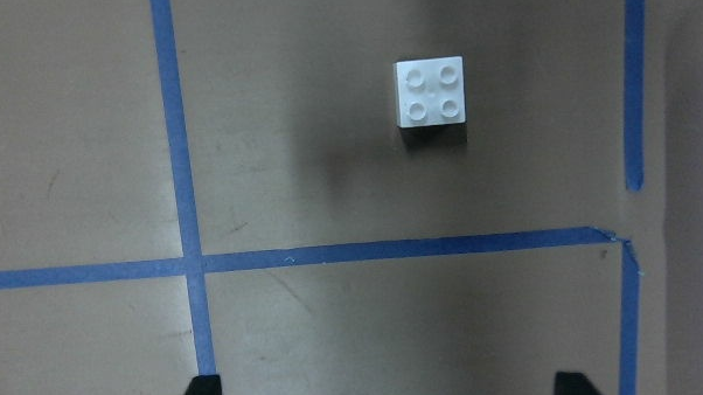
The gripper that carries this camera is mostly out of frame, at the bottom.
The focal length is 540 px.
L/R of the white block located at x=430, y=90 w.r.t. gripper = right
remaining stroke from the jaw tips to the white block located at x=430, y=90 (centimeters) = 11.2
